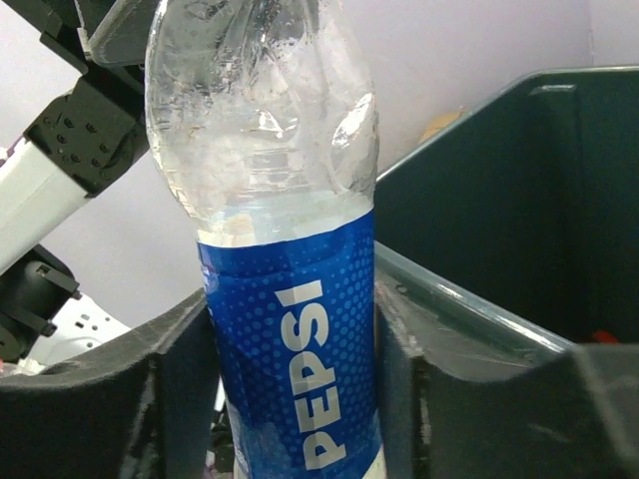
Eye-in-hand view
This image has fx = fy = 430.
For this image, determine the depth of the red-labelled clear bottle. I can't find the red-labelled clear bottle in this picture.
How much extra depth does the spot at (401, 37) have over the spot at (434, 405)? 59.0 cm
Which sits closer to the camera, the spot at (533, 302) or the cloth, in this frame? I can't tell, because I don't see any cloth.
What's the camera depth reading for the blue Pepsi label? 10.8 cm
